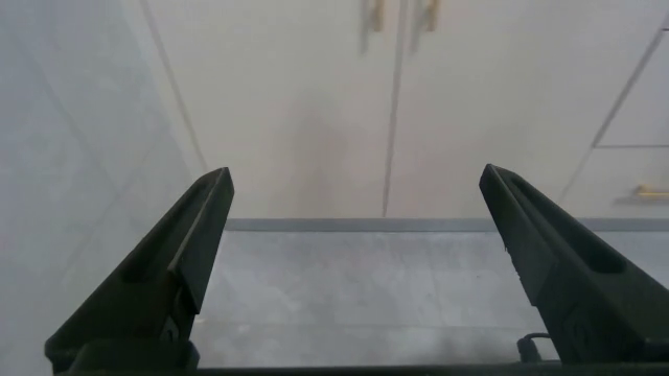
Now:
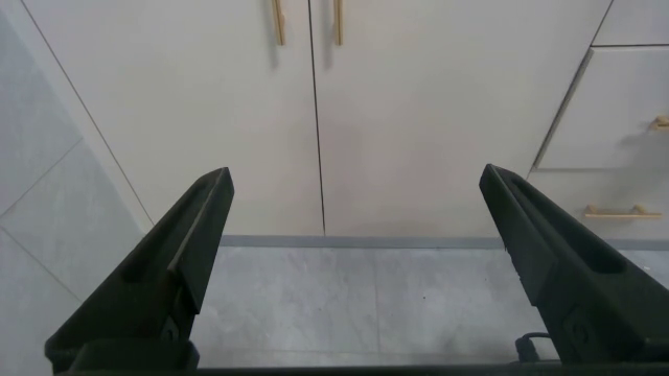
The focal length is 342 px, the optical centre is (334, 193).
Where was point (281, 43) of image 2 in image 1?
[377, 30]
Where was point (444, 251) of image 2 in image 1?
[491, 234]
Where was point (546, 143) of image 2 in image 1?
[607, 123]
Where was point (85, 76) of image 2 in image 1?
[180, 62]
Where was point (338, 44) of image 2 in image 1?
[429, 30]
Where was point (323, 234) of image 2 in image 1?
[382, 216]
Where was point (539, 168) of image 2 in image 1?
[601, 145]
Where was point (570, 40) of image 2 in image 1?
[644, 22]
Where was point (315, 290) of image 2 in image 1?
[373, 272]
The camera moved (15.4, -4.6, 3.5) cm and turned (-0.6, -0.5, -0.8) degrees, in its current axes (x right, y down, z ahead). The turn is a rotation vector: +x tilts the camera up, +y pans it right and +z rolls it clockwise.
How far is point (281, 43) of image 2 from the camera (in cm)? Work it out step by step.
Same point in image 1: (377, 30)
Lens distortion: small
Corrected for the turn = (377, 30) rotated by (0.6, 0.5, 0.8) degrees = (383, 26)
Disparity in x = 383 - 281 = 102 px
Pixels from centre = 383 - 334 = 49 px
Depth = (focal length × move right - pixels from centre × move ahead) / disparity = (342 × 15.4 - 49 × 3.5) / 102 = (5266.8 - 171.5) / 102 = 5095.3 / 102 = 50.0 cm
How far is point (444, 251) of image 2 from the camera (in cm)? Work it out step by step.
Same point in image 1: (491, 234)
Lens distortion: small
Corrected for the turn = (491, 234) rotated by (0.6, 0.5, 0.8) degrees = (494, 233)
Disparity in x = 494 - 444 = 50 px
Pixels from centre = 494 - 334 = 160 px
Depth = (focal length × move right - pixels from centre × move ahead) / disparity = (342 × 15.4 - 160 × 3.5) / 50 = (5266.8 - 560) / 50 = 4706.8 / 50 = 94.1 cm
